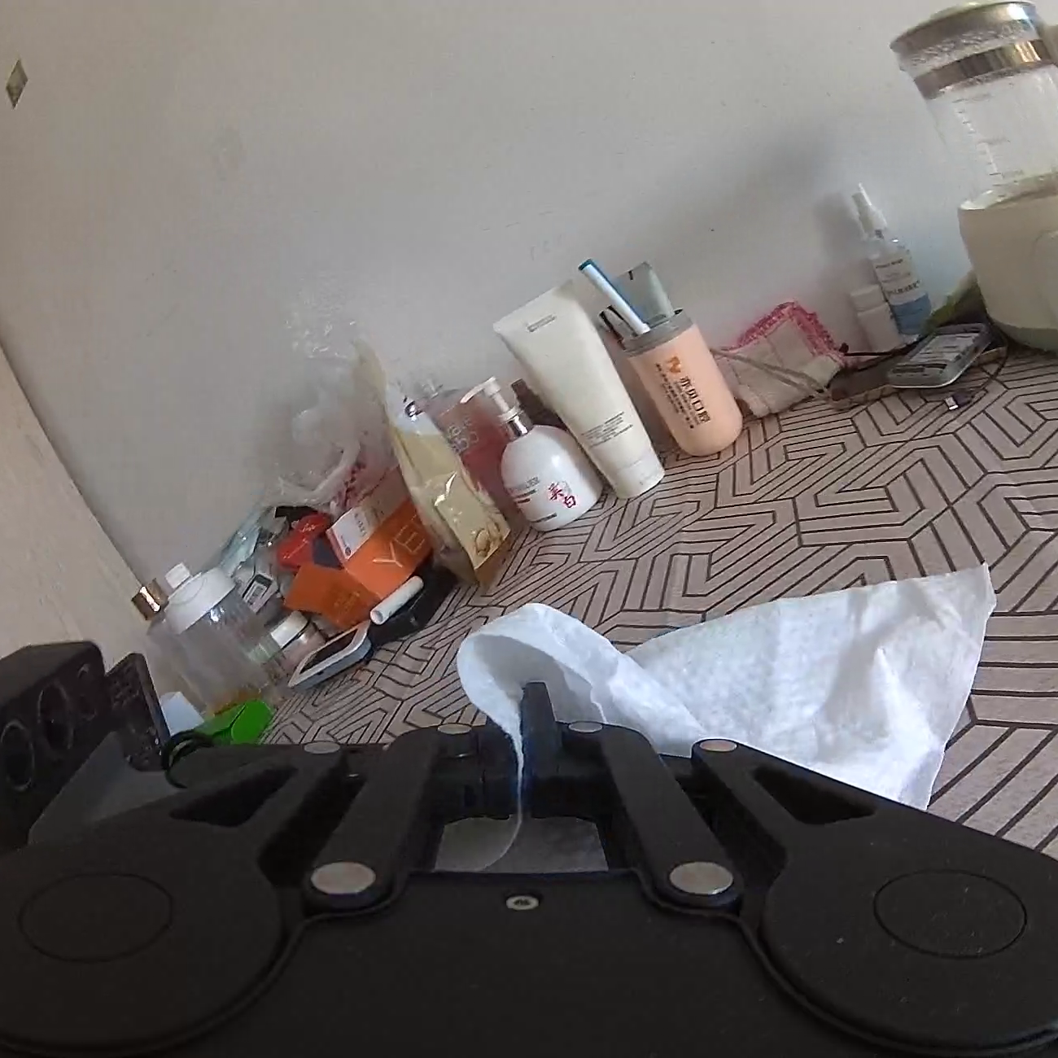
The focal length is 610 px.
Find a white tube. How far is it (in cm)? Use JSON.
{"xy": [555, 339], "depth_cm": 45.8}
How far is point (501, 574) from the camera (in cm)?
53.1
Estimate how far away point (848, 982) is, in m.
0.038
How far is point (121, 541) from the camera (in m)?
1.045
